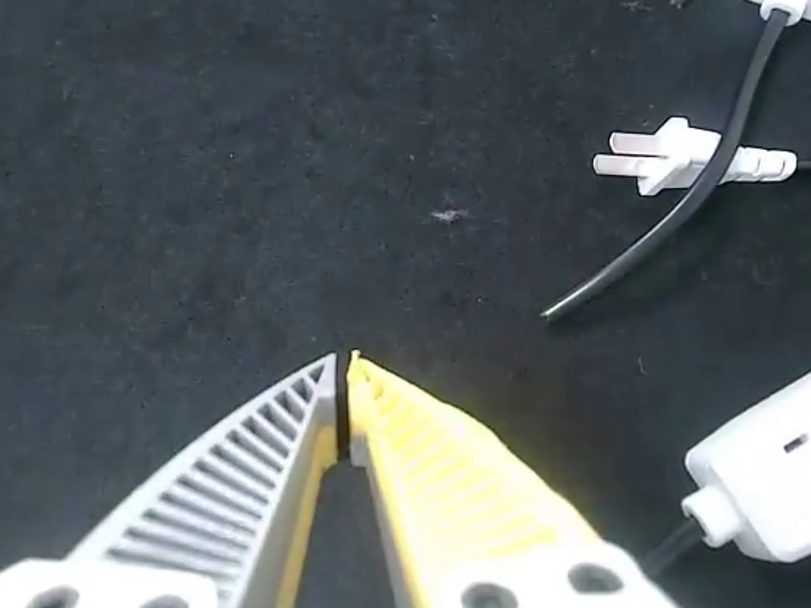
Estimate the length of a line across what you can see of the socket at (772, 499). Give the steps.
Actual span ≈ 3.6 cm
Edges: (772, 395), (772, 561)
Span in the image = 561 − 395 = 166 px
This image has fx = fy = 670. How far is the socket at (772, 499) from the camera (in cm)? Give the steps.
Depth = focal length × actual span / span in the image = 670 × 3.6 / 166 = 14.5 cm
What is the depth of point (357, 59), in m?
0.218
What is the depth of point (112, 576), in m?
0.072
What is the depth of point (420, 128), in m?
0.207
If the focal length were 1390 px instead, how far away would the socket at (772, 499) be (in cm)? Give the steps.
Depth = focal length × actual span / span in the image = 1390 × 3.6 / 166 = 30.1 cm
